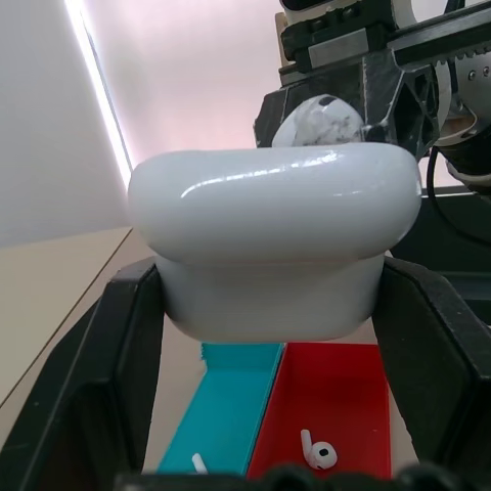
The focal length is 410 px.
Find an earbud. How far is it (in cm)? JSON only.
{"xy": [321, 457], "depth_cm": 23.6}
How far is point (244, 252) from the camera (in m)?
0.075
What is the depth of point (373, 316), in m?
0.098
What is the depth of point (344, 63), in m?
0.133
